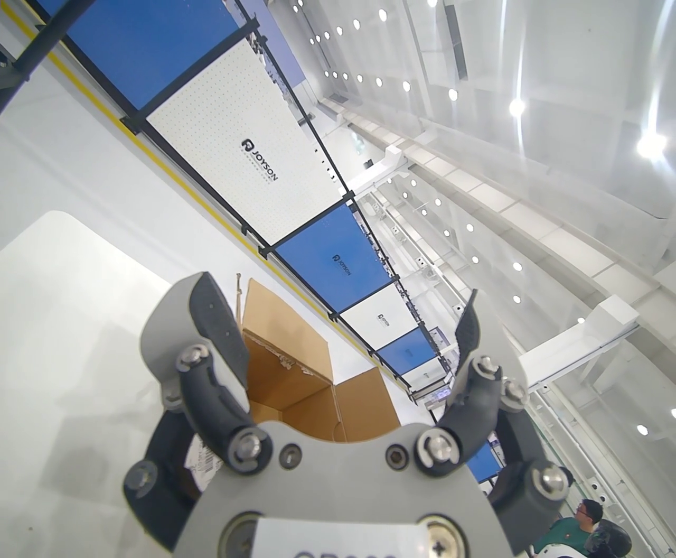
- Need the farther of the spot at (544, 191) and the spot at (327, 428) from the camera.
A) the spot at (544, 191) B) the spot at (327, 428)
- A) the spot at (544, 191)
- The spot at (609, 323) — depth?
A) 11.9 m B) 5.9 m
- B) 5.9 m
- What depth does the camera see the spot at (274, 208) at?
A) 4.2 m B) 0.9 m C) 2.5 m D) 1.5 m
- C) 2.5 m
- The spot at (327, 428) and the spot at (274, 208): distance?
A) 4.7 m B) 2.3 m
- B) 2.3 m
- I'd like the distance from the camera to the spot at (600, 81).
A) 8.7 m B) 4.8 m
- B) 4.8 m
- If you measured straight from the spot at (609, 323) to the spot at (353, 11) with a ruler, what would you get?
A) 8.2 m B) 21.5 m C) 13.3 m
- C) 13.3 m
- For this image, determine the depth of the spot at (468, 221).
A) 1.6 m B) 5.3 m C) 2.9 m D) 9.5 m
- D) 9.5 m
